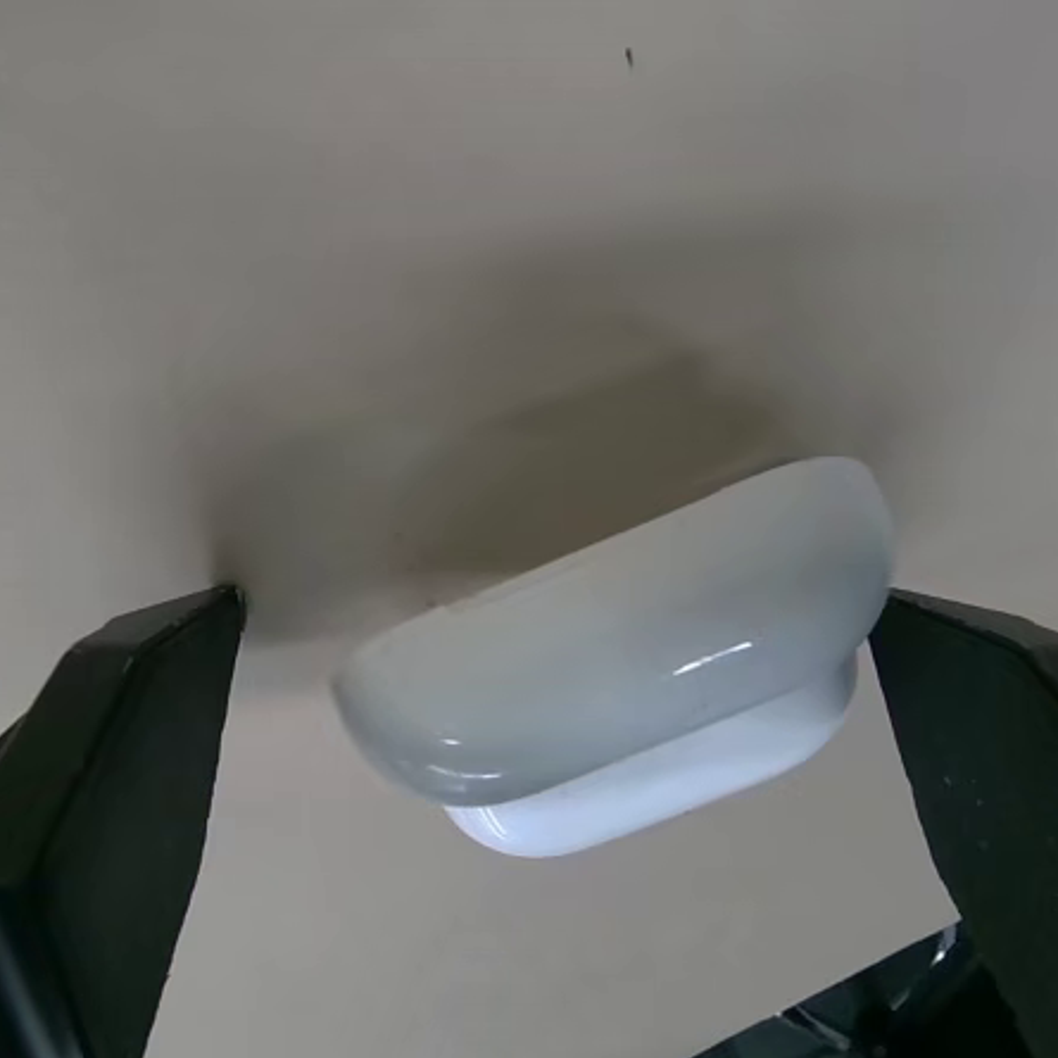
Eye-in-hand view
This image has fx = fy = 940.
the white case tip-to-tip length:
4.8 cm
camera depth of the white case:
7.8 cm
